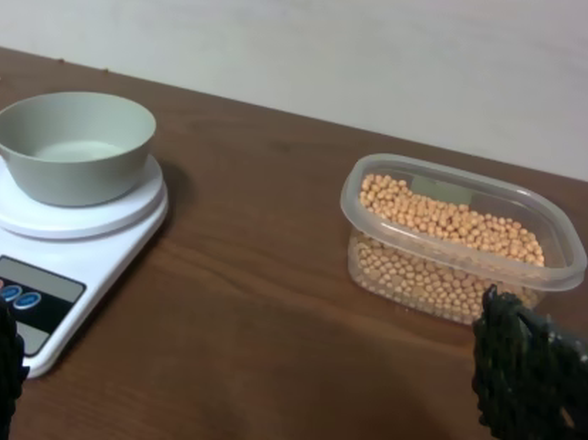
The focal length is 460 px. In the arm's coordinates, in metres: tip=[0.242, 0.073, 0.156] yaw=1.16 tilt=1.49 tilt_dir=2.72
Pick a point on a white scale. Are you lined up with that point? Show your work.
White scale: at (19, 249)
Spot straight below the gripper: below the image
Offset right in the image: about -0.139 m
Offset up in the image: about 0.182 m
Image right, in the arm's axes = (cos(yaw), sin(yaw)) = (cos(1.16), sin(1.16)) = (0.399, 0.917)
Image up, in the arm's axes = (-sin(yaw), cos(yaw)) = (-0.917, 0.399)
Move = offset right * image right + offset up * image up = -0.139 * (0.399, 0.917) + 0.182 * (-0.917, 0.399) = (-0.222, -0.055) m
New position = tip + move = (0.242, 0.073) + (-0.222, -0.055) = (0.020, 0.018) m
Distance to move = sqrt((-0.222)^2 + (-0.055)^2) = 0.229 m
Lined up (within 0.02 m)? 0.229 >= 0.02, so no
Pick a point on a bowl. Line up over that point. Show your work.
Bowl: at (71, 136)
Spot straight below the gripper: below the image
Offset right in the image: about -0.138 m
Offset up in the image: about 0.296 m
Image right, in the arm's axes = (cos(yaw), sin(yaw)) = (cos(1.16), sin(1.16)) = (0.399, 0.917)
Image up, in the arm's axes = (-sin(yaw), cos(yaw)) = (-0.917, 0.399)
Move = offset right * image right + offset up * image up = -0.138 * (0.399, 0.917) + 0.296 * (-0.917, 0.399) = (-0.326, -0.008) m
New position = tip + move = (0.242, 0.073) + (-0.326, -0.008) = (-0.084, 0.065) m
Distance to move = sqrt((-0.326)^2 + (-0.008)^2) = 0.326 m
Already lined up (within 0.02 m)? 0.326 >= 0.02, so no
